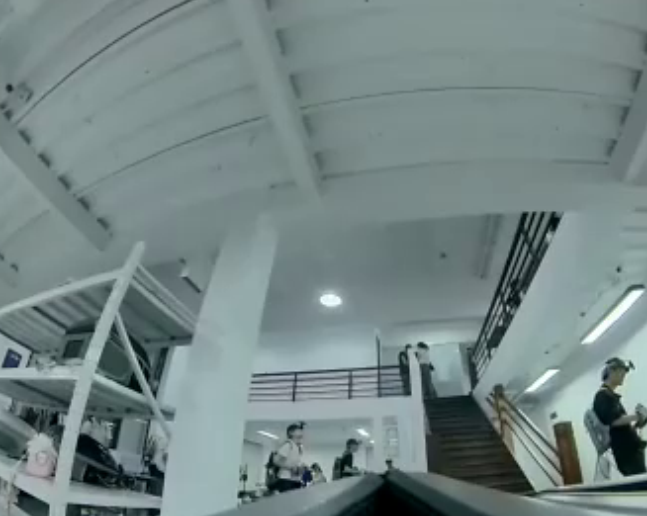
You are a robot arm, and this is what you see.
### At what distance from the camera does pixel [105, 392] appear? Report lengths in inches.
Looks like 44.4in.

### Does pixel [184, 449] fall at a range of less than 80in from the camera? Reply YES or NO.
YES

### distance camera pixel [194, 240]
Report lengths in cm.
Roughly 231.2cm.

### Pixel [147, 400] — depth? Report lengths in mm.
It's about 1169mm away.

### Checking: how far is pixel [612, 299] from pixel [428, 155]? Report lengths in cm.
Around 303.8cm.

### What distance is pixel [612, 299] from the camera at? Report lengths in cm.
Depth: 259.3cm.

